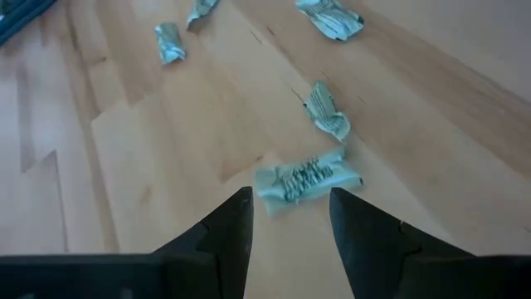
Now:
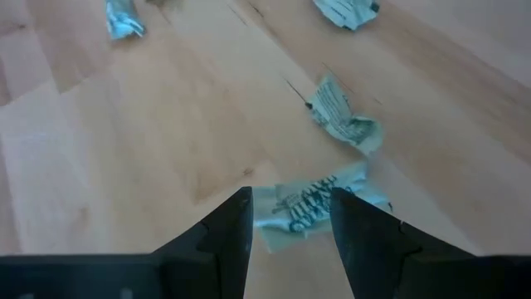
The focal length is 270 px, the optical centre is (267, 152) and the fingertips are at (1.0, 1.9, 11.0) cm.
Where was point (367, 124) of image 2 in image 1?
[341, 118]
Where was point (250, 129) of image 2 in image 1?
[261, 126]
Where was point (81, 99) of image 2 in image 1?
[145, 110]
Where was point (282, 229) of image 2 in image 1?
[279, 198]
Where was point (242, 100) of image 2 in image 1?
[256, 104]
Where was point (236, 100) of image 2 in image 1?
[252, 104]
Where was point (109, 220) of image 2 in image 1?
[164, 195]
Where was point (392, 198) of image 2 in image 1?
[362, 175]
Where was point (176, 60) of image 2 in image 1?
[209, 76]
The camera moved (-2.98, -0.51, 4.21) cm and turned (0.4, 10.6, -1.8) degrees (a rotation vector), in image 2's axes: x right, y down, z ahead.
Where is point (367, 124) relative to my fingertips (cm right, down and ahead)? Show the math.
Match in image 1: (341, 118)
Lens distortion: small
Corrected for the turn = (341, 118) rotated by (-0.4, -10.6, 1.8) degrees = (290, 122)
Shift in x = 290 - 367 = -77 px
Pixels from centre = 290 - 267 = 23 px
Depth = (focal length × move right - pixels from centre × move ahead) / shift = (270 × (-2.98) - 23 × 4.21) / (-77) = (-804.6 - 96.83) / (-77) = -901.43 / (-77) = 11.7 cm
Right of the camera = (x - centre x) × depth / focal length = (367 - 267) × 11.7 / 270 = 4.3 cm
Down from the camera = (y - centre y) × depth / focal length = (124 - 152) × 11.7 / 270 = -1.2 cm
From the fingertips = (right, down, depth) - fingertips = (4.3, -1.2, 11.7) - (1.0, 1.9, 11.0) = (3.3, -3.1, 0.7) cm
Is that point where the fingertips would close? no
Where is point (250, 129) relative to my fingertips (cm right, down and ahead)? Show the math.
Match in image 1: (261, 126)
Lens distortion: small
Corrected for the turn = (261, 126) rotated by (-0.4, -10.6, 1.8) degrees = (211, 126)
Shift in x = 211 - 250 = -39 px
Pixels from centre = 211 - 267 = -56 px
Depth = (focal length × move right - pixels from centre × move ahead) / shift = (270 × (-2.98) - (-56) × 4.21) / (-39) = (-804.6 - (-235.76)) / (-39) = -568.84 / (-39) = 14.6 cm
Right of the camera = (x - centre x) × depth / focal length = (250 - 267) × 14.6 / 270 = -0.9 cm
Down from the camera = (y - centre y) × depth / focal length = (129 - 152) × 14.6 / 270 = -1.2 cm
From the fingertips = (right, down, depth) - fingertips = (-0.9, -1.2, 14.6) - (1.0, 1.9, 11.0) = (-1.9, -3.1, 3.6) cm
Is that point where the fingertips would close? no
